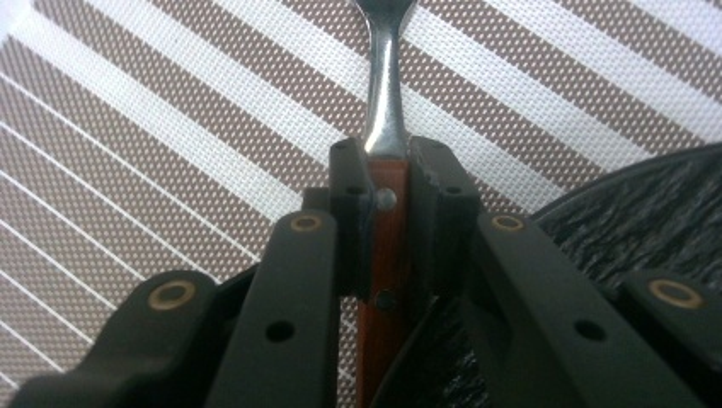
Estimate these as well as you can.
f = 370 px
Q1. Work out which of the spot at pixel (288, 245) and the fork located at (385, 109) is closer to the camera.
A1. The spot at pixel (288, 245) is closer.

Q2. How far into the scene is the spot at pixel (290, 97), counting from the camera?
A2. Approximately 11.0 centimeters.

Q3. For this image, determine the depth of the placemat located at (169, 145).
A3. Around 11.2 centimeters.

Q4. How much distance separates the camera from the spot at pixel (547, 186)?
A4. Roughly 10.6 centimeters from the viewpoint.

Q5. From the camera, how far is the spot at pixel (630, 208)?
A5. About 8.7 centimeters.

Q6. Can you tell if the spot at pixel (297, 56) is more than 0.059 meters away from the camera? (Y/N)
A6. Y

